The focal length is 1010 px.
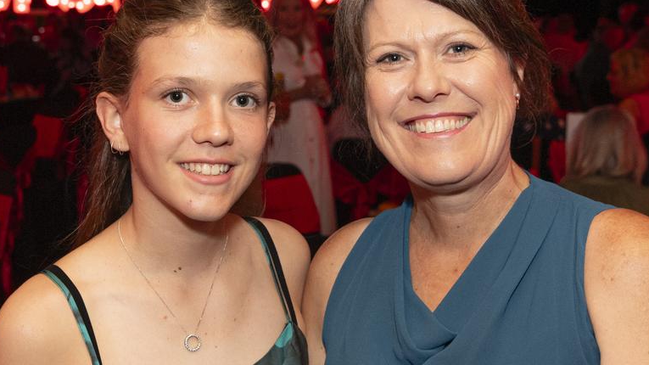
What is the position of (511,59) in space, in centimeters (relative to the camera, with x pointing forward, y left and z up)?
(148, -27, 18)

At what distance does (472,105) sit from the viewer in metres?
1.43

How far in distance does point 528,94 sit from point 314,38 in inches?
149

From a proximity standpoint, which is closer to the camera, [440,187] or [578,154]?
[440,187]

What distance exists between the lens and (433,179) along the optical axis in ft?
4.74

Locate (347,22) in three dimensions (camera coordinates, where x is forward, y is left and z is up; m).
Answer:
(1.55, -0.03, 0.24)

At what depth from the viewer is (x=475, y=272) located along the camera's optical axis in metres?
1.48

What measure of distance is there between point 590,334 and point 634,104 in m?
5.10

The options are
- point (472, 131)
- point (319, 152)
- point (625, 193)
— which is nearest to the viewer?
point (472, 131)

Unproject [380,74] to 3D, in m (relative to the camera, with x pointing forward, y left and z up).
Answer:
(1.47, -0.08, 0.16)

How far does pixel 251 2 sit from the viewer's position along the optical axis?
1.61 metres

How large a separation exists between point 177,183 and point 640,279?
0.65m

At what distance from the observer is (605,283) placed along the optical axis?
1310mm

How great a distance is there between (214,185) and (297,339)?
0.35m

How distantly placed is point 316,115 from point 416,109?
379 centimetres

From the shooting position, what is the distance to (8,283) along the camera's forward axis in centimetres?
403

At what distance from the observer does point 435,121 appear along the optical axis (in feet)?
4.68

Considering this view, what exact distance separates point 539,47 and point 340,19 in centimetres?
31

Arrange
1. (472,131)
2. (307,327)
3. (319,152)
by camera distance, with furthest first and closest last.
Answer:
(319,152), (307,327), (472,131)

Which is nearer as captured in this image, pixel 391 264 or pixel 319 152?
pixel 391 264

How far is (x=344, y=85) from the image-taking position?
1.64m

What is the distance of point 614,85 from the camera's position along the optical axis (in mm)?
6260

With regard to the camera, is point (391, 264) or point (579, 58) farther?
point (579, 58)
